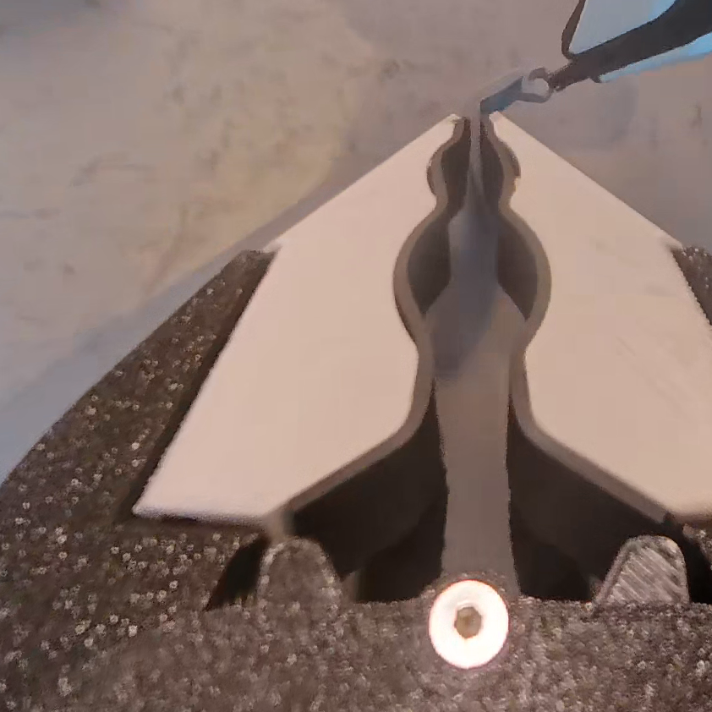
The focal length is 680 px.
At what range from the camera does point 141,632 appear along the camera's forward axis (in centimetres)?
6.7

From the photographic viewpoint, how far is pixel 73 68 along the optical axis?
14.1cm

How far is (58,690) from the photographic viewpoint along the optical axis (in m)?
0.062

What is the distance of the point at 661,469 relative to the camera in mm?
68

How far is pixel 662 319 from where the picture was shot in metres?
0.081

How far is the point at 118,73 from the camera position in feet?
0.470

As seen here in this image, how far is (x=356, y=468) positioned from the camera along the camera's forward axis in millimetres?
73

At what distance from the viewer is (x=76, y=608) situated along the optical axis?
0.226ft

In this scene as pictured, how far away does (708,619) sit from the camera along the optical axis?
54 millimetres
